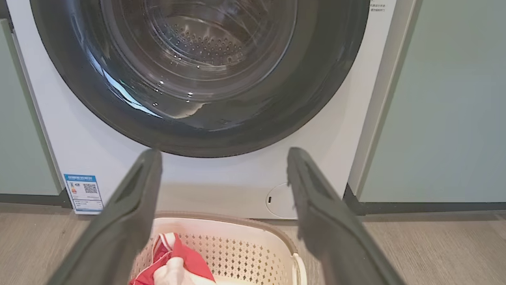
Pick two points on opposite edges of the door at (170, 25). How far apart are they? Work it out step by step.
Actual size: about 48.1 cm
Opposite edges: (37, 25), (365, 25)
Apparent size = 365 - 37 = 328 px
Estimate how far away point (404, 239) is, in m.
0.732
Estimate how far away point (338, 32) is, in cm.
46.6
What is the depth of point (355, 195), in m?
0.737
